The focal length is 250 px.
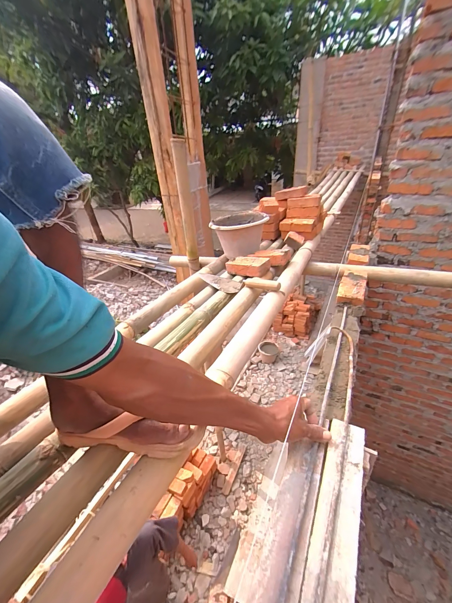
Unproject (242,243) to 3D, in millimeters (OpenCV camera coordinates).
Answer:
(72, -251, 1095)

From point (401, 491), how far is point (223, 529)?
4.699 ft

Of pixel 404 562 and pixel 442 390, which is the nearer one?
pixel 442 390

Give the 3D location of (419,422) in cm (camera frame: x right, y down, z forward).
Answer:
(123.1, 76.8, 159.5)

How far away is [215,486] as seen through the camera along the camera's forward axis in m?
2.10

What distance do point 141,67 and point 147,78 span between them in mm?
70

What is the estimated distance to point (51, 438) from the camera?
1.467ft

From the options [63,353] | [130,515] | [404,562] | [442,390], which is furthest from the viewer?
[404,562]

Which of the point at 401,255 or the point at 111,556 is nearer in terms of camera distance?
the point at 111,556

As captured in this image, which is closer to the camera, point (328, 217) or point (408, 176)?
point (408, 176)

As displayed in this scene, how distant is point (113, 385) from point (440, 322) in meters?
1.56

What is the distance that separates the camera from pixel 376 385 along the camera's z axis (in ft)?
5.29

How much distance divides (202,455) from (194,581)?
704 millimetres

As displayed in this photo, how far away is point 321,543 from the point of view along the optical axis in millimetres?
339

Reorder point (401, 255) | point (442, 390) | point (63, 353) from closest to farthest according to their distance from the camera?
point (63, 353)
point (401, 255)
point (442, 390)

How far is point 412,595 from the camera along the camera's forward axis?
152.7 cm

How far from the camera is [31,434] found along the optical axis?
1.474 ft

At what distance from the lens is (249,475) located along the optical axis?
217.0cm

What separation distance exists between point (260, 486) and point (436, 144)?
2.46 metres

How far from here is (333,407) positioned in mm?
527

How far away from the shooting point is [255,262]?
914 millimetres

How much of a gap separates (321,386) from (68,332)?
0.53 meters

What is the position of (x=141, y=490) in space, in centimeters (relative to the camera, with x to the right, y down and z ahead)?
(-12.0, 26.6, 35.4)
